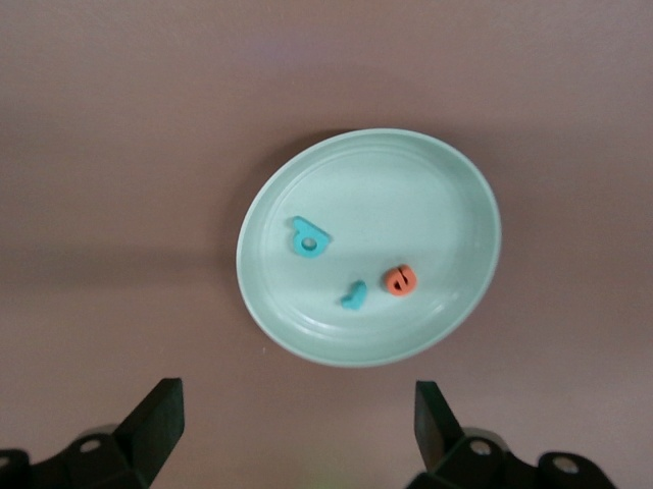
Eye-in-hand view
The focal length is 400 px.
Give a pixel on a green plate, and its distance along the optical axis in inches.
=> (449, 204), 12 inches
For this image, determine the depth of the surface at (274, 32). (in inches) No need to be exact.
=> 10 inches.
